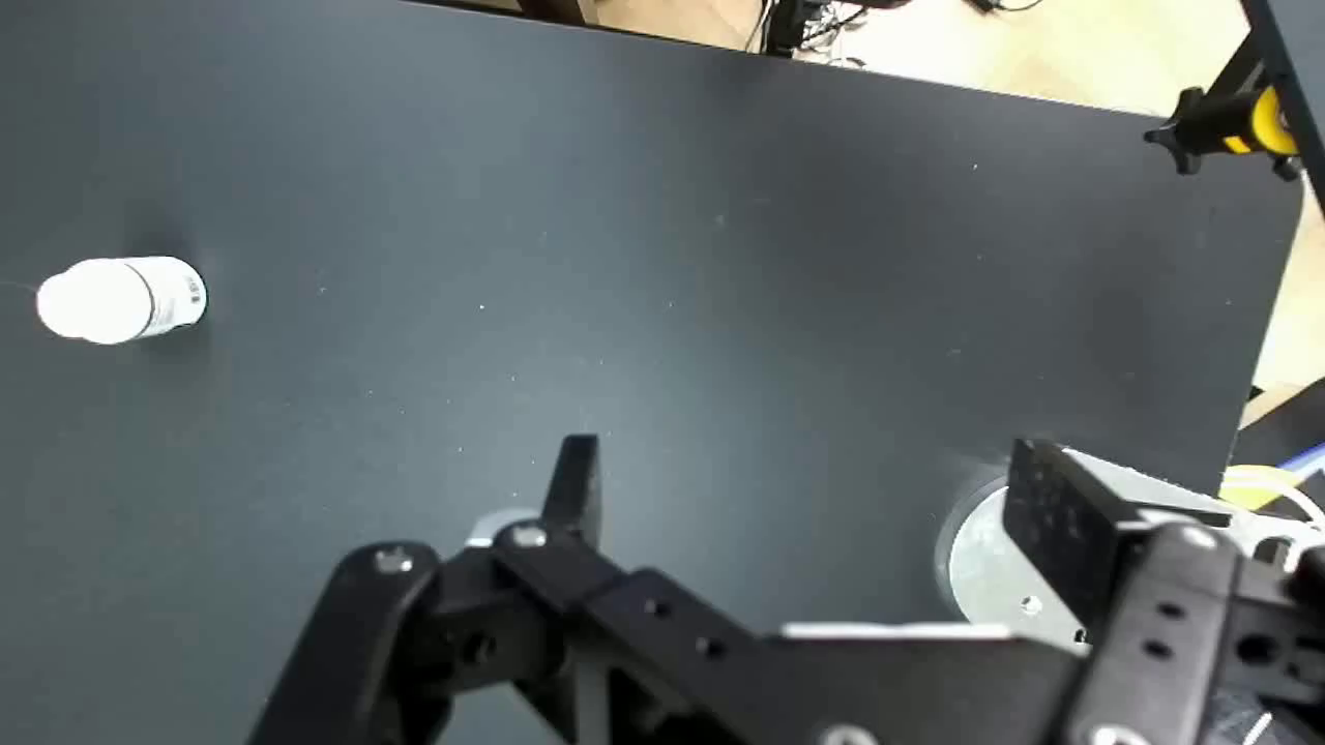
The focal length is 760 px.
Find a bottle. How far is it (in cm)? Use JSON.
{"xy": [119, 300], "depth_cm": 50.4}
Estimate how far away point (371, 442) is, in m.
0.604
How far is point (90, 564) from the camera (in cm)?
62.1
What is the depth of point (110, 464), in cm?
60.6
